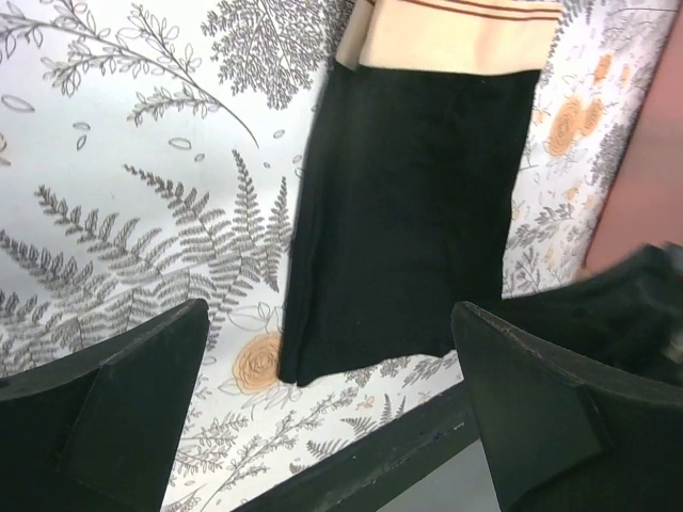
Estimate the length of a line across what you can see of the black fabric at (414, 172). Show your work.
Actual size ≈ 18.5 cm
Edges: (383, 358), (432, 72)
Size in pixels = sqrt((432 - 383)^2 + (358 - 72)^2) = 290 px
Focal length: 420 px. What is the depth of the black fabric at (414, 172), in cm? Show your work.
Depth = focal length * actual size / size in pixels = 420 * 18.5 / 290 = 26.8 cm
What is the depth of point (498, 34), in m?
0.21
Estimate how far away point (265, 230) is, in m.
0.20
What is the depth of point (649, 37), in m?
0.35
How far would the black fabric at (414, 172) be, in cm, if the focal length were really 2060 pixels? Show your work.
Depth = focal length * actual size / size in pixels = 2060 * 18.5 / 290 = 131.4 cm
